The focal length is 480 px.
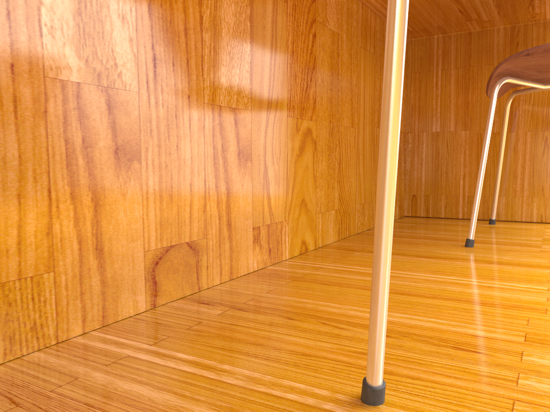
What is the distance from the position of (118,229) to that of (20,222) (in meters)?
0.11

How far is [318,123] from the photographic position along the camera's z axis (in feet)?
3.15

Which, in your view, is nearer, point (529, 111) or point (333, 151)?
point (333, 151)

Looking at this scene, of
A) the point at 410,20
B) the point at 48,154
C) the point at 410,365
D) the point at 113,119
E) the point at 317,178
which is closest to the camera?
the point at 410,365

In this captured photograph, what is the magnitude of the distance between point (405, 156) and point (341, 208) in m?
0.54

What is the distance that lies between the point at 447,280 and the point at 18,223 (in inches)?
22.2

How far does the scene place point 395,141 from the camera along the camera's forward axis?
293 mm

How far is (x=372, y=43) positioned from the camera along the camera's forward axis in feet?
3.99

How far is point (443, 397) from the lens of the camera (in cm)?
35

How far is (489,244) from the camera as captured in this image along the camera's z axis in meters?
1.01

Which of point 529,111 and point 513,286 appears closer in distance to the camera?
point 513,286

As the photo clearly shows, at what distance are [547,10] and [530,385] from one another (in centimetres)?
117

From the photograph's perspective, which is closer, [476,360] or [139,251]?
[476,360]

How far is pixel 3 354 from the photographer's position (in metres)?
0.42

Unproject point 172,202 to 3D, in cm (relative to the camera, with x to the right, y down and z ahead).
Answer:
(-13, 0, 60)

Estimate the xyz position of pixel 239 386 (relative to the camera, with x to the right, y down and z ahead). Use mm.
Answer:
(-28, 142, 375)

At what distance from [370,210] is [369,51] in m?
0.41

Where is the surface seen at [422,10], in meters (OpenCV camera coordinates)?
(0.37, -0.49, 1.20)

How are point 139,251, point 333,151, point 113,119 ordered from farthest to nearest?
point 333,151 → point 139,251 → point 113,119

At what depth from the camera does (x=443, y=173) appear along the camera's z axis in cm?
146

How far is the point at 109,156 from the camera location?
513 millimetres

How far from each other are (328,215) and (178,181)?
0.48m

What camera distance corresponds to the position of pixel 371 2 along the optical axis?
3.76ft
